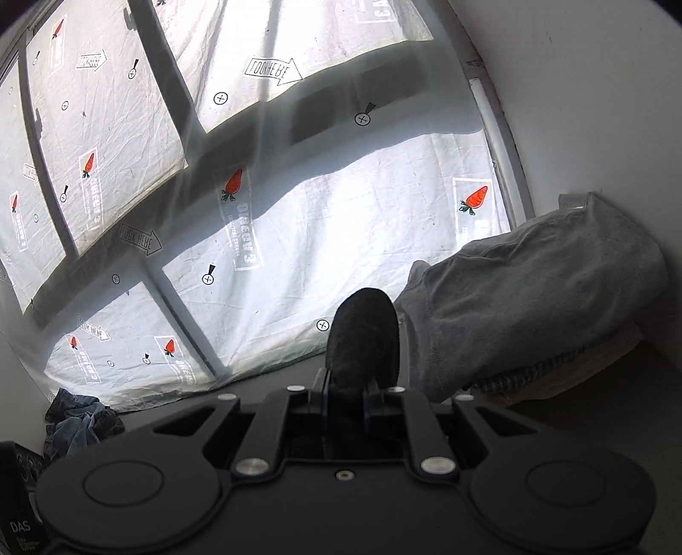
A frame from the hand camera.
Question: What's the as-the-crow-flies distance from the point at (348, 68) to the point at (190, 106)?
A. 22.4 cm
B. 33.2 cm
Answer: B.

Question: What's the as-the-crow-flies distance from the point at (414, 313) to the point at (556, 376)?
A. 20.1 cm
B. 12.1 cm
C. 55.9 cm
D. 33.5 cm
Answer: A.

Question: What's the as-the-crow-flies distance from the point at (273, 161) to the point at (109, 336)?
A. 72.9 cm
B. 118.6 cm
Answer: A.

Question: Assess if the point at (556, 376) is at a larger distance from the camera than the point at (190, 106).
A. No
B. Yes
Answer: A.

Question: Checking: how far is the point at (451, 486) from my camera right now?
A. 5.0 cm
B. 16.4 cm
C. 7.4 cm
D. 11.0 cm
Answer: A.

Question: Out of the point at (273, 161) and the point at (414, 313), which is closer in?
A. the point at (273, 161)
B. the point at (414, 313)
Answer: B.

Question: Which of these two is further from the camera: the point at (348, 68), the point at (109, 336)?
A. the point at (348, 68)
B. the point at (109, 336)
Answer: B.

